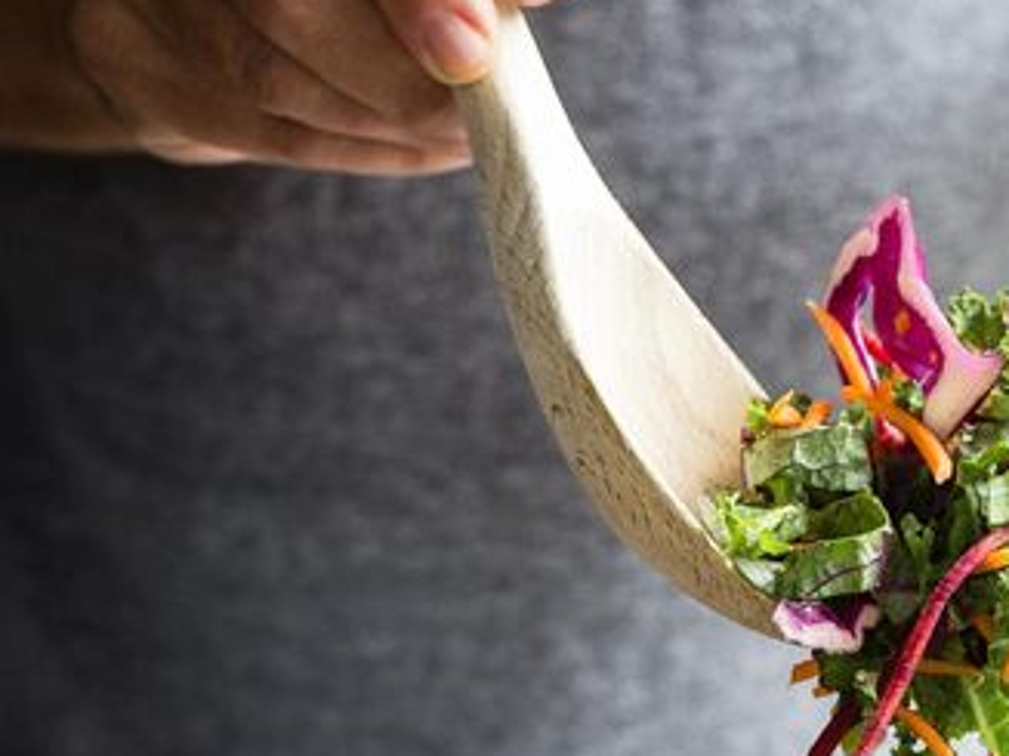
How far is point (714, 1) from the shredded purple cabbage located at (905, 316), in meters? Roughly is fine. 0.3 metres.
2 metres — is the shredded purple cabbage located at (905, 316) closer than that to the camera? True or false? True.
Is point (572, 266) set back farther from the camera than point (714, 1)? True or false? False.
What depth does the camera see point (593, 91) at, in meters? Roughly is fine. 1.3 metres.
